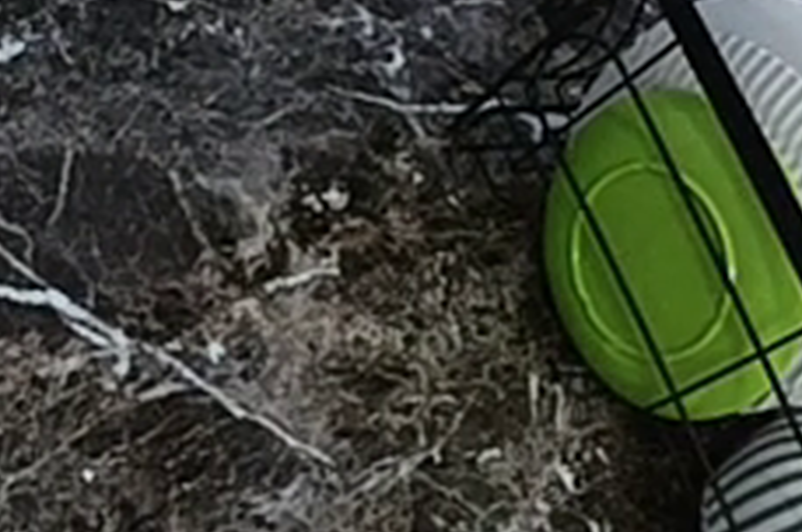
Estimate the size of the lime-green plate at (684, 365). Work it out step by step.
Real size ≈ 14.8 cm
Edge pixels: (591, 121), (738, 415)
Size in the image = √((738 - 591)² + (415 - 121)²) = 329 px
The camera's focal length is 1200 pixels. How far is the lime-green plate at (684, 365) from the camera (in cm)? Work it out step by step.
Distance = focal length × real size / size in the image = 1200 × 14.8 / 329 = 54.0 cm
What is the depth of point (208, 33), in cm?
53.5
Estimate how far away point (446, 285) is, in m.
0.54
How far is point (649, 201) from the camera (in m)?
0.51
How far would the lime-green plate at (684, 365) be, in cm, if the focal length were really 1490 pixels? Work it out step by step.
Distance = focal length × real size / size in the image = 1490 × 14.8 / 329 = 67.0 cm
